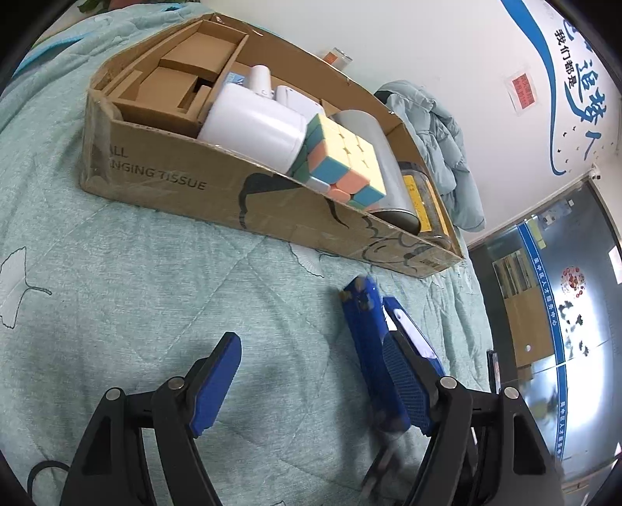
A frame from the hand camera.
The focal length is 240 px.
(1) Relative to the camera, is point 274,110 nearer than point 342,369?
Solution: Yes
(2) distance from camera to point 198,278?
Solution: 15.0 cm
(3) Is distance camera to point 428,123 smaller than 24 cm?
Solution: No
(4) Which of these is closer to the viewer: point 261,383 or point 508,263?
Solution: Point 261,383
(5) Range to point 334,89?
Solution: 36.8 cm
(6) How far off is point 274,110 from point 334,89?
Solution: 36.4 cm
